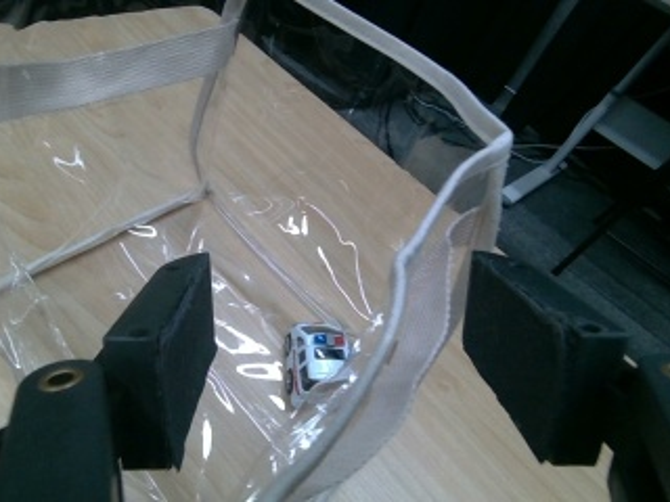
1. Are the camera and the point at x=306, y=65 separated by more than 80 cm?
Yes.
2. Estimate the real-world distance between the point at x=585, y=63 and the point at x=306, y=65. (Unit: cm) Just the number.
107
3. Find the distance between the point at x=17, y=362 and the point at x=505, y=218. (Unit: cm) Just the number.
161
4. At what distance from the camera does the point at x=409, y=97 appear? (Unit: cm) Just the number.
197
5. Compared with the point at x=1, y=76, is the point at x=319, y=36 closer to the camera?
No.
